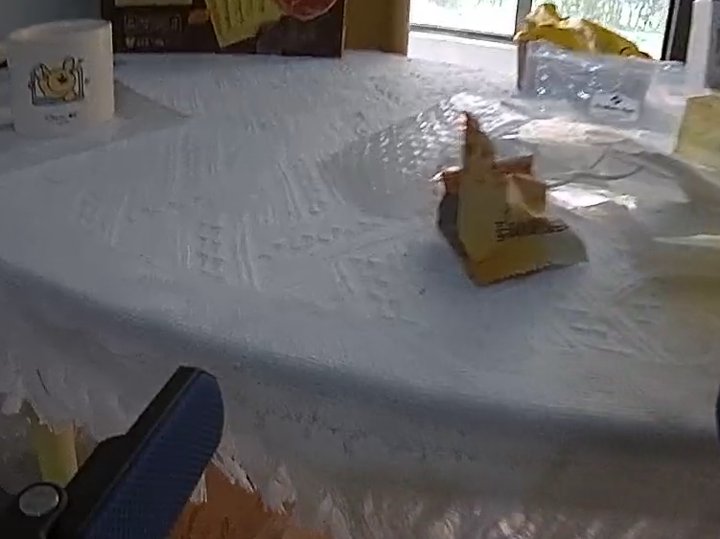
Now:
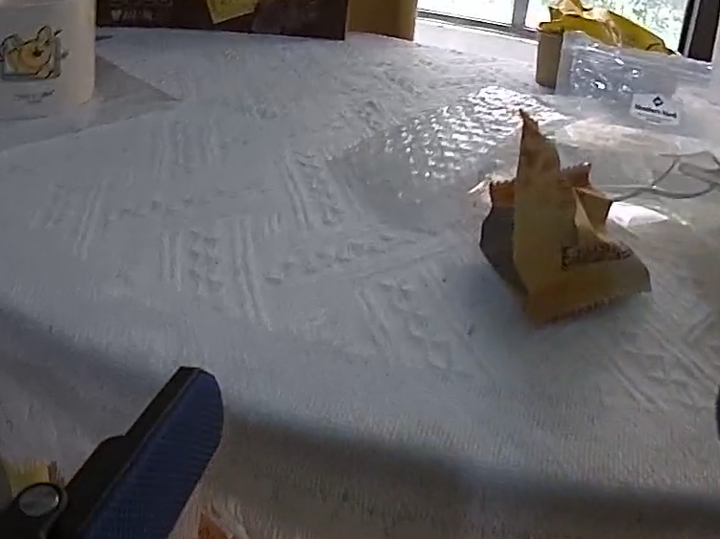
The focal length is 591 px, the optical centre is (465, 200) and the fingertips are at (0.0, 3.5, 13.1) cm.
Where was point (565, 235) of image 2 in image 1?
[498, 211]
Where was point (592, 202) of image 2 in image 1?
[529, 186]
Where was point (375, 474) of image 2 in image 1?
[335, 398]
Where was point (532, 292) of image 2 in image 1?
[475, 260]
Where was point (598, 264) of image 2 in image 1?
[532, 236]
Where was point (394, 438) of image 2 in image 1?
[350, 369]
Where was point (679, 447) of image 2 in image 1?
[590, 381]
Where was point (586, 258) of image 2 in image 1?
[520, 231]
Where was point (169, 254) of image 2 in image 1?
[181, 240]
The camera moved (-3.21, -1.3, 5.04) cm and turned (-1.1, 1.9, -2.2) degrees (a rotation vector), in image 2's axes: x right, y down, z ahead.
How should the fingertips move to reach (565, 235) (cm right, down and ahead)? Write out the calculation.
In image 1: (498, 211)
Lens distortion: small
Corrected for the turn = (498, 211) rotated by (1.1, -1.9, 2.2) degrees = (478, 201)
Shift in x = 478 - 565 = -87 px
Pixels from centre = 478 - 465 = 13 px
Depth = (focal length * move right - pixels from centre * move ahead) / shift = (591 * (-3.21) - 13 * 5.04) / (-87) = (-1897.11 - 65.52) / (-87) = -1962.63 / (-87) = 22.6 cm
Right of the camera = (x - centre x) * depth / focal length = (565 - 465) * 22.6 / 591 = 3.8 cm
Down from the camera = (y - centre y) * depth / focal length = (235 - 200) * 22.6 / 591 = 1.3 cm
From the fingertips = (right, down, depth) - fingertips = (3.8, 1.3, 22.6) - (0.0, 3.5, 13.1) = (3.8, -2.2, 9.5) cm
Between the fingers? no
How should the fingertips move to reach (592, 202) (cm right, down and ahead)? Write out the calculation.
In image 1: (529, 186)
Lens distortion: small
Corrected for the turn = (529, 186) rotated by (1.1, -1.9, 2.2) degrees = (510, 177)
Shift in x = 510 - 592 = -82 px
Pixels from centre = 510 - 465 = 45 px
Depth = (focal length * move right - pixels from centre * move ahead) / shift = (591 * (-3.21) - 45 * 5.04) / (-82) = (-1897.11 - 226.8) / (-82) = -2123.91 / (-82) = 25.9 cm
Right of the camera = (x - centre x) * depth / focal length = (592 - 465) * 25.9 / 591 = 5.6 cm
Down from the camera = (y - centre y) * depth / focal length = (202 - 200) * 25.9 / 591 = 0.1 cm
From the fingertips = (right, down, depth) - fingertips = (5.6, 0.1, 25.9) - (0.0, 3.5, 13.1) = (5.6, -3.4, 12.8) cm
Between the fingers? no
